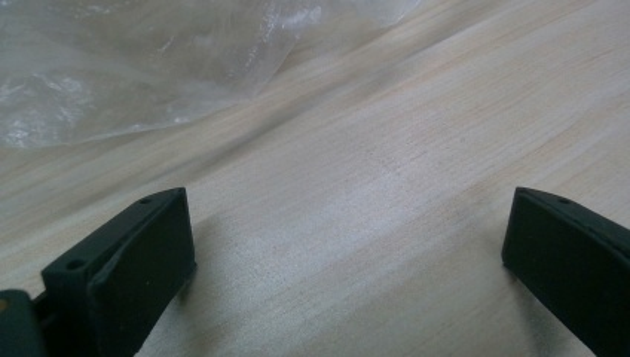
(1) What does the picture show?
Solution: A dark two-jawed gripper is over a light wood-grain surface, with a piece of clear plastic at the upper left.
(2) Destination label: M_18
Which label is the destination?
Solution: M_18
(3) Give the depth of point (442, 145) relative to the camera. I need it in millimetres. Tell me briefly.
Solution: Looks like 122mm.
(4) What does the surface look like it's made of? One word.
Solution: Wood
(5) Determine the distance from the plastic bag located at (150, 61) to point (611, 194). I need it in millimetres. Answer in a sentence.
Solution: I'd say 186mm.
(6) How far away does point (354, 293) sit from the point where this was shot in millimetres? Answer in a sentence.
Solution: It's roughly 99mm from the lens.
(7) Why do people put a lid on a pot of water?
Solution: A lid keeps the heat in, so the water boils sooner.
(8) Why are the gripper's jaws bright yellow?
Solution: They aren't bright yellow; the jaws are dark, almost black.
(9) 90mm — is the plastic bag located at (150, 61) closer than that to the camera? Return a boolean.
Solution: false
